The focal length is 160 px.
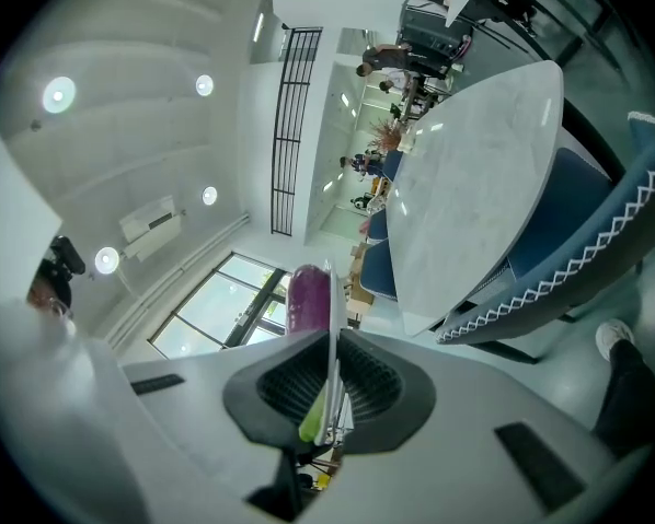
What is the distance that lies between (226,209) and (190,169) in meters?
1.949

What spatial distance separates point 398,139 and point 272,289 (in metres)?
4.535

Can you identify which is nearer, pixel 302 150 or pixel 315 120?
pixel 315 120

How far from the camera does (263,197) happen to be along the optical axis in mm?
5103

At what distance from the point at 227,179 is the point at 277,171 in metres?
1.897

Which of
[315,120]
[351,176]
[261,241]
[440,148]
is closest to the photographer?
[440,148]

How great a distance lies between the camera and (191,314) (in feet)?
11.439

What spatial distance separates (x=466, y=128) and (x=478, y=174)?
18.1 cm

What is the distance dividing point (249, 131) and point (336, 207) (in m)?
4.796

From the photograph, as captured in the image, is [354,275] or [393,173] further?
[354,275]

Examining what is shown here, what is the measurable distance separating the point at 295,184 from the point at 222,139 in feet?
9.090

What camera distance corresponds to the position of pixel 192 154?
3.311 meters

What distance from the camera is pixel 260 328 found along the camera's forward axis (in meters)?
3.748

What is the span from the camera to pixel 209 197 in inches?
157.45

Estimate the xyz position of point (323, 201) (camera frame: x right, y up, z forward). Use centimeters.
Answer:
(-15.5, 227.2, 599.0)

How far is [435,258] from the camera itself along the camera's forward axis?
1.147 ft

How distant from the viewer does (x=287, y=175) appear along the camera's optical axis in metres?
4.524

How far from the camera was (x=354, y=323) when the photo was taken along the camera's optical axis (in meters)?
4.297

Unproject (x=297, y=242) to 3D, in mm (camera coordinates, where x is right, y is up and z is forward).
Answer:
(-1077, 697, 5813)

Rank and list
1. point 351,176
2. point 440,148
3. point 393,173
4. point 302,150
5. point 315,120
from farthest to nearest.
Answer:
point 351,176 → point 302,150 → point 315,120 → point 393,173 → point 440,148

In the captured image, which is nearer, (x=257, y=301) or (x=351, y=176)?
(x=257, y=301)

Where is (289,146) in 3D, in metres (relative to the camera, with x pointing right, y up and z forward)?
(-1.081, 3.208, 3.940)

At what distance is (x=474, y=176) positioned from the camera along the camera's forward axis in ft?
0.786
